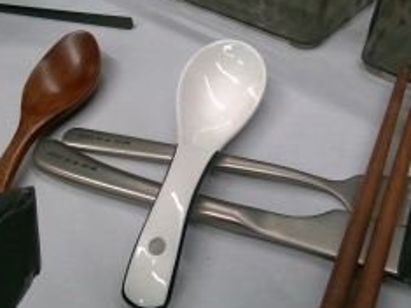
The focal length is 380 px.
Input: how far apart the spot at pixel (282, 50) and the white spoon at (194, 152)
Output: 102 mm.
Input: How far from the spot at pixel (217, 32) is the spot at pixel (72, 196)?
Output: 140 mm.
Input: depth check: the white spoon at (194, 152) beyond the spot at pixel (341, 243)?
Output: Yep.
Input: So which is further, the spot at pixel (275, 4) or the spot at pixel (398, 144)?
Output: The spot at pixel (275, 4).
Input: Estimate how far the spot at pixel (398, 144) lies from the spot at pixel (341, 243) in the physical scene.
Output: 60 mm.
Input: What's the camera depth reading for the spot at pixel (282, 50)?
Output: 223 mm.
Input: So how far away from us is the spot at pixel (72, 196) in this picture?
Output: 163 mm.
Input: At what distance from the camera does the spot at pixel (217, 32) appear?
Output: 242 mm.
